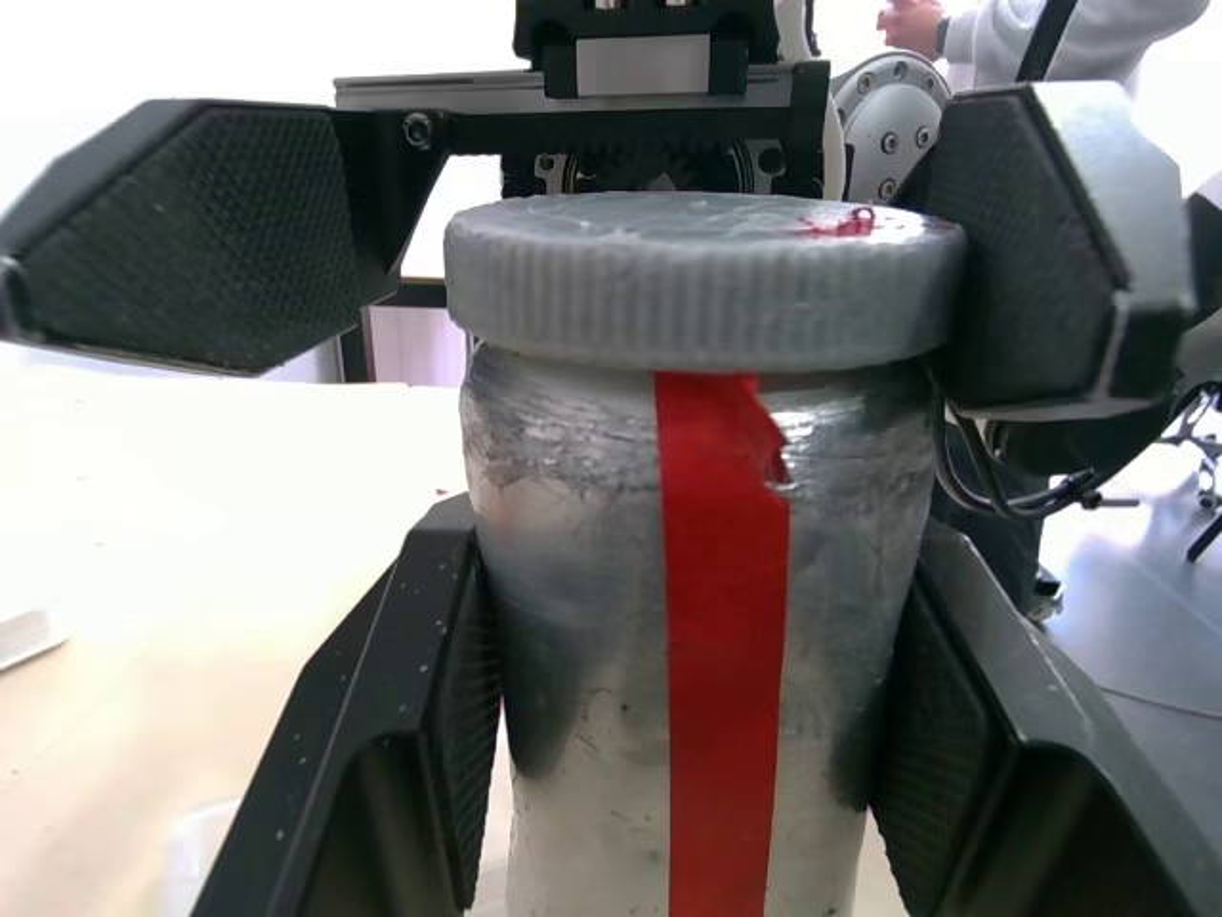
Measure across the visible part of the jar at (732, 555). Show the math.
Actual span ~ 4.0 cm
Endpoints: (484, 555), (915, 555)
Apparent span = 915 - 484 = 431 px
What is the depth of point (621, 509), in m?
0.061
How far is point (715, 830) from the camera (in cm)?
7.1
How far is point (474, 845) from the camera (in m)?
0.075
